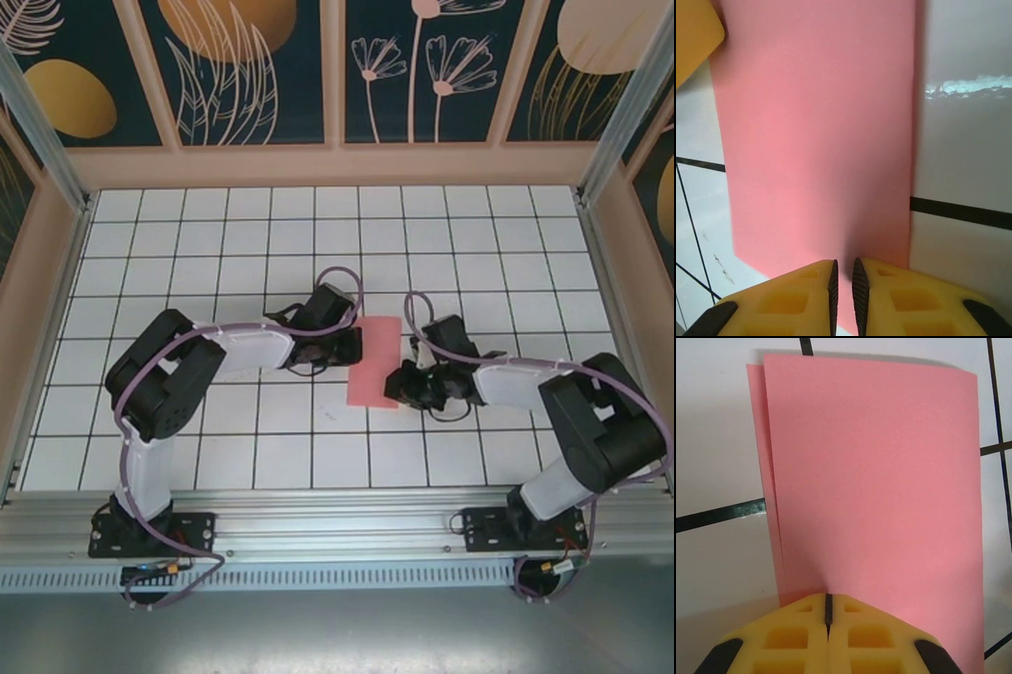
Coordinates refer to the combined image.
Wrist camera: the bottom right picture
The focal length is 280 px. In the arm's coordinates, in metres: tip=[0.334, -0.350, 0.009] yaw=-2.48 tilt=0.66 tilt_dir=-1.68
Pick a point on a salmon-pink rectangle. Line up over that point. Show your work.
Salmon-pink rectangle: at (875, 478)
Where the gripper would land: (825, 606)
Gap right in the image ~ 0.019 m
Gap up in the image ~ 0.044 m
Image right, in the arm's axes = (cos(yaw), sin(yaw)) = (cos(-2.48), sin(-2.48)) = (-0.789, -0.614)
Image up, in the arm's axes = (-sin(yaw), cos(yaw)) = (0.614, -0.789)
Move = gap right * image right + gap up * image up = 0.019 * (-0.789, -0.614) + 0.044 * (0.614, -0.789) = (0.012, -0.046) m
Target = tip + move = (0.334, -0.350) + (0.012, -0.046) = (0.346, -0.396) m
Length of the move = sqrt(0.012**2 + (-0.046)**2) = 0.048 m
Already lined up (within 0.02 m)? 0.048 >= 0.02, so no
